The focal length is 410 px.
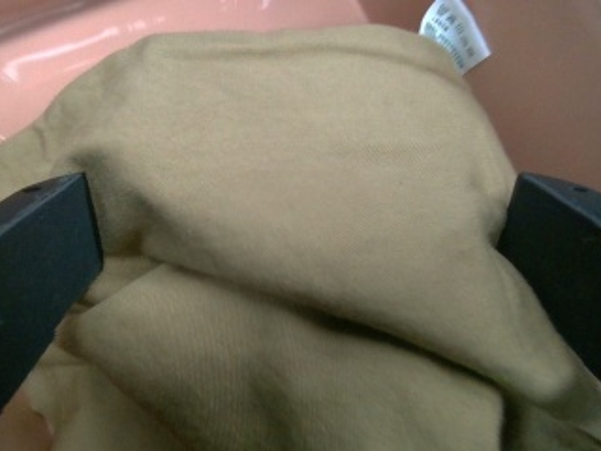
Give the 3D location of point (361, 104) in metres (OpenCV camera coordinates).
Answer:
(0.013, -0.025, 0.087)

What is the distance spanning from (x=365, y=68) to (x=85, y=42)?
122 mm

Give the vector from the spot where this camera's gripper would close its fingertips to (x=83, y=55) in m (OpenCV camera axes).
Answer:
(-0.080, -0.062, 0.044)

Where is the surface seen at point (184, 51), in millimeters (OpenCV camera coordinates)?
(-25, -38, 87)

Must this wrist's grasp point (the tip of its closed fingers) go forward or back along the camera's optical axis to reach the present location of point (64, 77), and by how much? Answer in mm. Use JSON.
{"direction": "forward", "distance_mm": 41}

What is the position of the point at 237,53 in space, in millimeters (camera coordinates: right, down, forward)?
(-14, -37, 87)

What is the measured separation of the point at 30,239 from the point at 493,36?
0.441 feet

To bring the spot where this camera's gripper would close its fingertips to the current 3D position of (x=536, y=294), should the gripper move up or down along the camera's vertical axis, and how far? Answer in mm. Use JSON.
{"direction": "down", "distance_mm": 18}

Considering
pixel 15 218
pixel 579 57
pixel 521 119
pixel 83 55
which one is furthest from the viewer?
pixel 83 55

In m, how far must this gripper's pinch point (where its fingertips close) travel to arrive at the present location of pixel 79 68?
0.108

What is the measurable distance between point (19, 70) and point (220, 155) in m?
0.123

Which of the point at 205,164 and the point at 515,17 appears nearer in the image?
the point at 205,164

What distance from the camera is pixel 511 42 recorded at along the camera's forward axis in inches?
4.86

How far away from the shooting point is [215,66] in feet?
0.282

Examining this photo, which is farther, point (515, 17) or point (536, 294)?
point (515, 17)

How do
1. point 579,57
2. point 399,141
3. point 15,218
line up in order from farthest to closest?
point 579,57
point 399,141
point 15,218

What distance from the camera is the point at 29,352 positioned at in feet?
0.218

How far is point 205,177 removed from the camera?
2.96 inches

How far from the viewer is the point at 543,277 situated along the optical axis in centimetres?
8.1

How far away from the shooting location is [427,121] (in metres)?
0.089

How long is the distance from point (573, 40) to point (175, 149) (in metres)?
0.104

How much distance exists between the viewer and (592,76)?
4.32 inches

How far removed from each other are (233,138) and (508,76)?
0.095m

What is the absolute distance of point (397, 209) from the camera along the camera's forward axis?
0.254ft

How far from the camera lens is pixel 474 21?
129mm

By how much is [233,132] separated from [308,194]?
0.020 m
